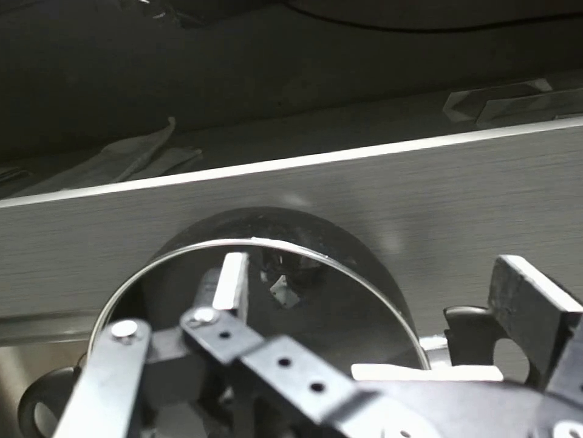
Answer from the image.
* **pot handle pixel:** 470,340
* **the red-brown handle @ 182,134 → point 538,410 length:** No red-brown handle visible
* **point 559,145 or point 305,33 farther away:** Point 305,33
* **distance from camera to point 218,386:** 116mm
